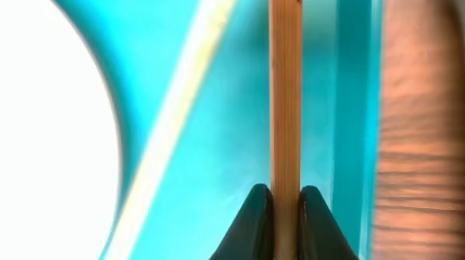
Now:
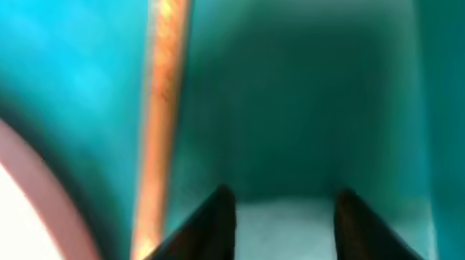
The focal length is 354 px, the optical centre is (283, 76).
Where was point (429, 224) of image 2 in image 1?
[328, 123]
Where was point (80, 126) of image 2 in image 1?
[104, 27]
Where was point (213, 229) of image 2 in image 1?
on the gripper
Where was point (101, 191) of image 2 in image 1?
[111, 75]
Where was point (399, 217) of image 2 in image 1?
[310, 116]
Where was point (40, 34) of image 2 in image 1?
out of view
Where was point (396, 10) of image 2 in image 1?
out of view
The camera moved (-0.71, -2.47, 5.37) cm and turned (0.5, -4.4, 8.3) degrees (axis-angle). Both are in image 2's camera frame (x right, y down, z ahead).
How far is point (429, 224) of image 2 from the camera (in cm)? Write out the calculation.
In image 1: (328, 123)
Lens distortion: small
Without the rotation = (328, 123) rotated by (-0.5, 4.4, -8.3) degrees = (363, 118)
Disparity in y = 118 - 224 = -106 px
Pixels from centre = 118 - 76 = 42 px
Depth = (focal length × move down - pixels from centre × move ahead) / disparity = (354 × (-2.47) - 42 × 5.37) / (-106) = (-874.38 - 225.54) / (-106) = -1099.92 / (-106) = 10.4 cm
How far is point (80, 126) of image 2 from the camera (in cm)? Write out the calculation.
In image 1: (104, 27)
Lens distortion: small
Without the rotation = (104, 27) rotated by (-0.5, 4.4, -8.3) degrees = (132, 55)
Disparity in y = 55 - 126 = -71 px
Pixels from centre = 55 - 76 = -21 px
Depth = (focal length × move down - pixels from centre × move ahead) / disparity = (354 × (-2.47) - (-21) × 5.37) / (-71) = (-874.38 - (-112.77)) / (-71) = -761.61 / (-71) = 10.7 cm
